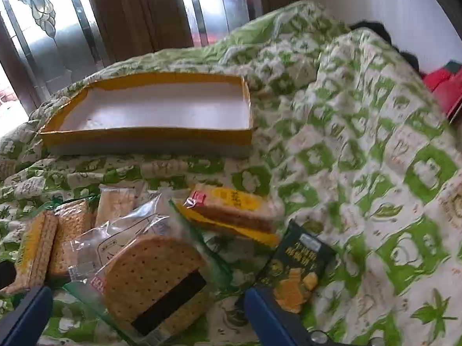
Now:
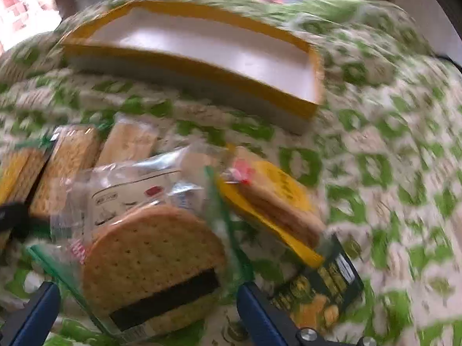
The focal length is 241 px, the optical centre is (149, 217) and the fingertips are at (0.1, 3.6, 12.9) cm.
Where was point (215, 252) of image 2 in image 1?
[194, 257]
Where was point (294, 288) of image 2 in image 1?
[270, 270]
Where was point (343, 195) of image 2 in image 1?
[294, 190]
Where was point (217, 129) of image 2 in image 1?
[179, 176]
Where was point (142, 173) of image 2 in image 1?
[131, 222]
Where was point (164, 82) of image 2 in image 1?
[130, 151]
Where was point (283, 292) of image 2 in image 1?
[262, 276]
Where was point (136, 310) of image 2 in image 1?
[150, 316]
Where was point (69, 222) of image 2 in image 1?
[84, 271]
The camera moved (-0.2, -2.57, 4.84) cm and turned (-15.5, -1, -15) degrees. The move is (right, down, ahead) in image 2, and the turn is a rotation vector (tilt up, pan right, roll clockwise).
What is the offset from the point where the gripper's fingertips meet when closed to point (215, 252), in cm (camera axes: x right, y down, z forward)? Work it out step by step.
In image 1: (194, 257)
Lens distortion: small
Corrected for the turn = (194, 257) rotated by (15.5, 1, 15) degrees = (194, 203)
Disparity in y = 203 - 252 = -49 px
Pixels from centre = 203 - 217 = -14 px
Depth = (focal length * move down - pixels from centre * move ahead) / disparity = (241 * (-2.57) - (-14) * 4.84) / (-49) = (-619.37 - (-67.76)) / (-49) = -551.61 / (-49) = 11.3 cm
Right of the camera ≈ 3.2 cm
Down from the camera ≈ 1.7 cm
Offset = (right, down, depth) - fingertips = (3.2, 1.7, 11.3) - (0.1, 3.6, 12.9) = (3.1, -1.9, -1.6) cm
Would the fingertips close on that exact spot? no
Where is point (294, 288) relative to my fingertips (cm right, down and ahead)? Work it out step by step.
In image 1: (270, 270)
Lens distortion: large, but it has little effect on this depth
Corrected for the turn = (270, 270) rotated by (15.5, 1, 15) degrees = (261, 234)
Disparity in y = 234 - 288 = -54 px
Pixels from centre = 234 - 217 = 17 px
Depth = (focal length * move down - pixels from centre * move ahead) / disparity = (241 * (-2.57) - 17 * 4.84) / (-54) = (-619.37 - 82.28) / (-54) = -701.65 / (-54) = 13.0 cm
Right of the camera ≈ 9.3 cm
Down from the camera ≈ 4.5 cm
Offset = (right, down, depth) - fingertips = (9.3, 4.5, 13.0) - (0.1, 3.6, 12.9) = (9.2, 0.9, 0.1) cm
Would the fingertips close on that exact spot? no
